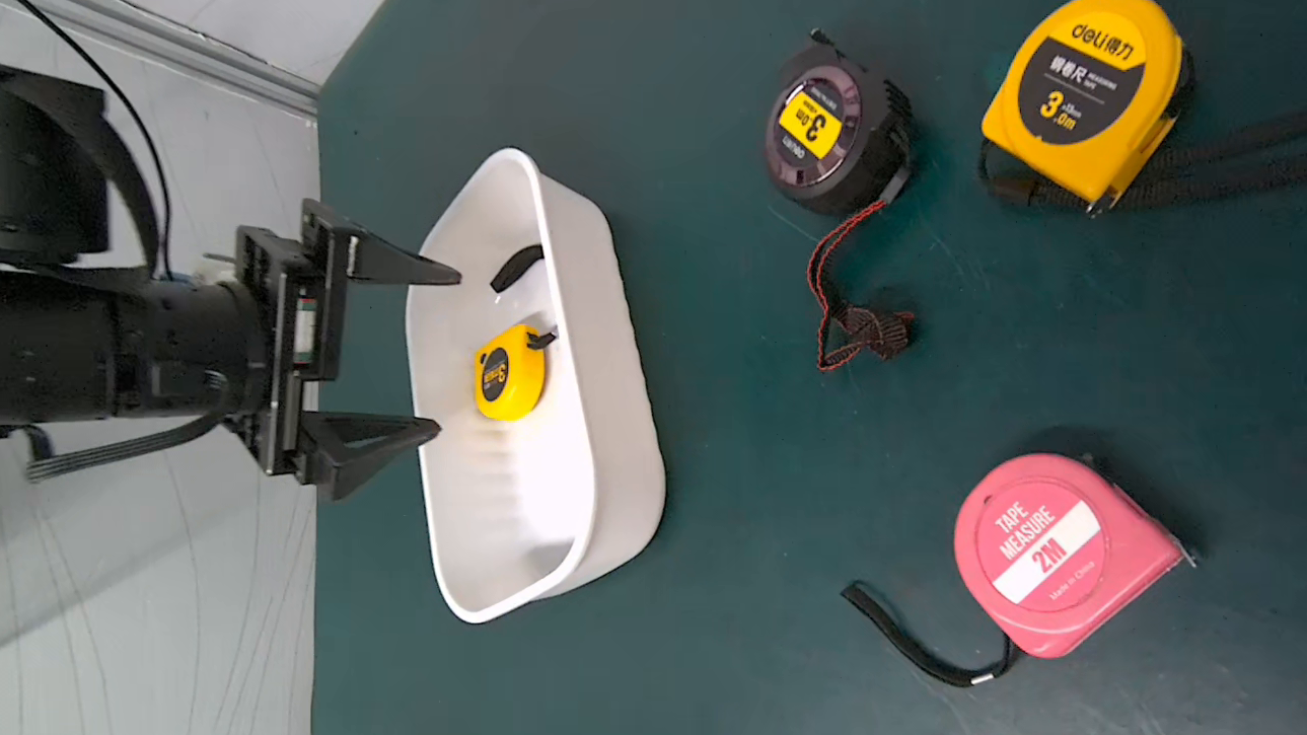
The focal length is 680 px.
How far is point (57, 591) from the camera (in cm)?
60.6
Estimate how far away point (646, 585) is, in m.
0.388
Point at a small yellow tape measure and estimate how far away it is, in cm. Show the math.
Position in the image: (1084, 107)
Edge pixels: (1026, 41), (1166, 135)
Apparent span = sqrt((1166 - 1026)**2 + (135 - 41)**2) = 169 px
Real span ~ 5.8 cm
Depth = focal length * real span / apparent span = 680 * 5.8 / 169 = 23.3 cm
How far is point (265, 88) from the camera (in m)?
0.760
